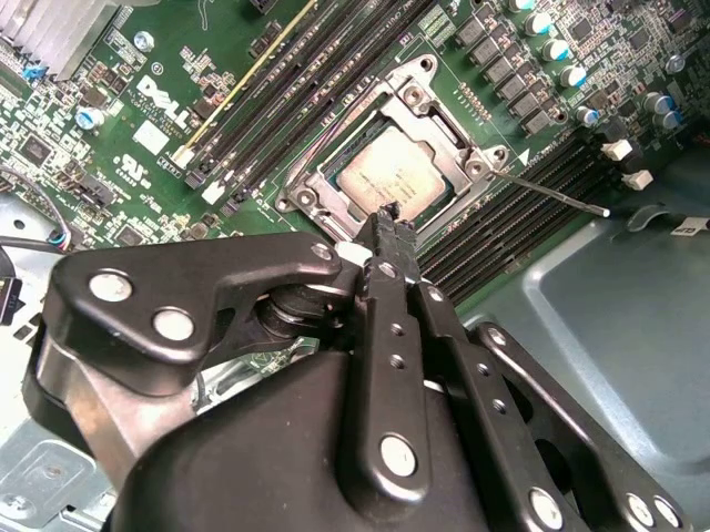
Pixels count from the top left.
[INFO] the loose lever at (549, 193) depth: 22.3 centimeters
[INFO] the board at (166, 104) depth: 20.1 centimeters
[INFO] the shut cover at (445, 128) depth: 20.3 centimeters
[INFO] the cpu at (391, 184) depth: 21.2 centimeters
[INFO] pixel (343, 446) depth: 6.8 centimeters
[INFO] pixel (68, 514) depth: 21.0 centimeters
